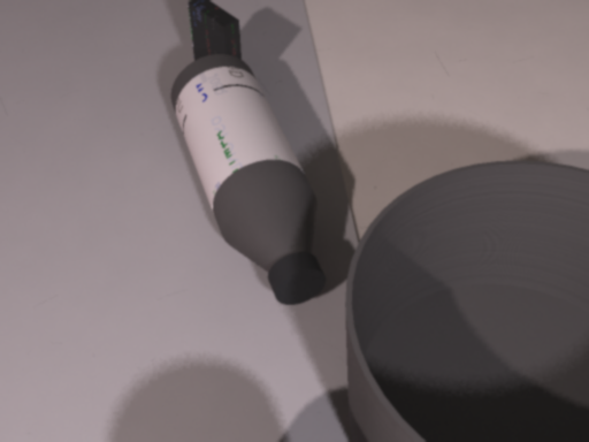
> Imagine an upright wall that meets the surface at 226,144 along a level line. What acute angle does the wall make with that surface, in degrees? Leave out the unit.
64
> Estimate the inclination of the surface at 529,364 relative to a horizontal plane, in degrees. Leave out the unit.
0
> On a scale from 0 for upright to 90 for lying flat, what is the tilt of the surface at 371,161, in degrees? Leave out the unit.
90
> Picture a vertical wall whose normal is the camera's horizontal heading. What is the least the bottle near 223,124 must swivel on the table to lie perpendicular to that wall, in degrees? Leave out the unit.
19
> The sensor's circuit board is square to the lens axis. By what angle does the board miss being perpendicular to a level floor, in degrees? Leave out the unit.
48
